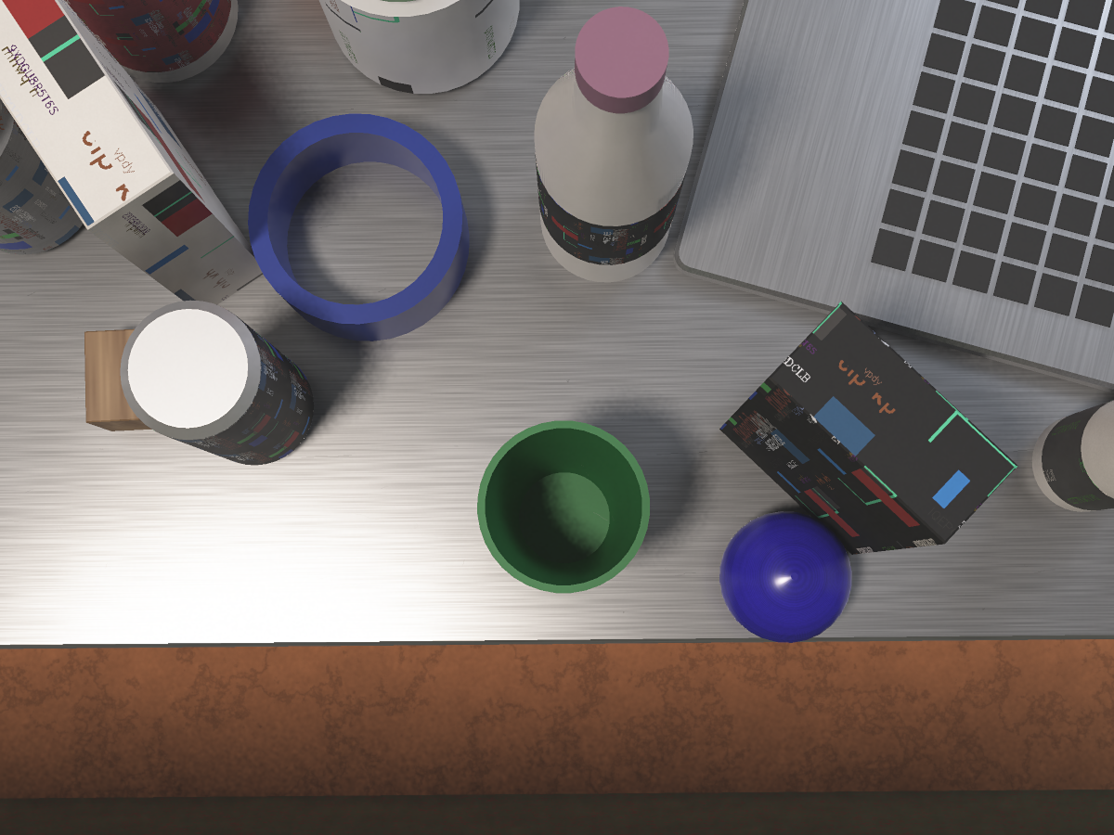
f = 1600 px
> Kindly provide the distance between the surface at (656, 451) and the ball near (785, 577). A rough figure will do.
95 mm
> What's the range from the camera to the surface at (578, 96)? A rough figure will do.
535 mm
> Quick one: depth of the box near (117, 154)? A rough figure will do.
561 mm
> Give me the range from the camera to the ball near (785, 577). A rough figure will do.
663 mm
